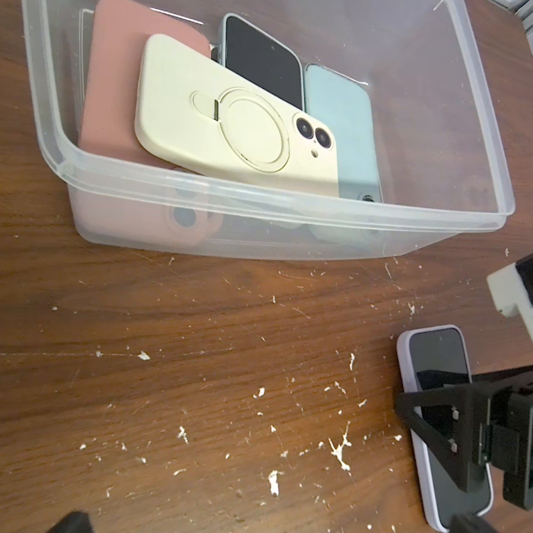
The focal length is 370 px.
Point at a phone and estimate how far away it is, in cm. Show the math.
Pixel: (211, 124)
Endpoints: (139, 83), (337, 192)
Size in pixels = √((337 − 139)² + (192 − 83)²) = 226 px
Physical size ≈ 15.3 cm
Depth = focal length × physical size / size in pixels = 370 × 15.3 / 226 = 25.0 cm
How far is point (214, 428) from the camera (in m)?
0.233
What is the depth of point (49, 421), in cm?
19.4
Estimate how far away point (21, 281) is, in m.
0.201
